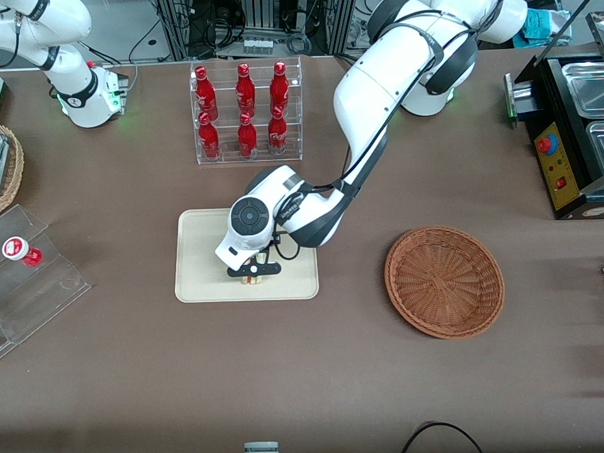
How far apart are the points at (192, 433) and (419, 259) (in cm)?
70.7
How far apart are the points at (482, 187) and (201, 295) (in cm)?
83.4
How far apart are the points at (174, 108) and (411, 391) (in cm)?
104.4
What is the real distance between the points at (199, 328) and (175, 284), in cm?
13.4
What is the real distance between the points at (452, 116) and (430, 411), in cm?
84.0
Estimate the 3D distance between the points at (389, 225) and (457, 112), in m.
0.44
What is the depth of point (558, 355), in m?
0.99
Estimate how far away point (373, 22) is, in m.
0.76
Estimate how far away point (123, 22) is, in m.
2.43
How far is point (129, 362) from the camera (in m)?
1.03
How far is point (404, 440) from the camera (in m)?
0.94
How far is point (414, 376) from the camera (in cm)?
98.9
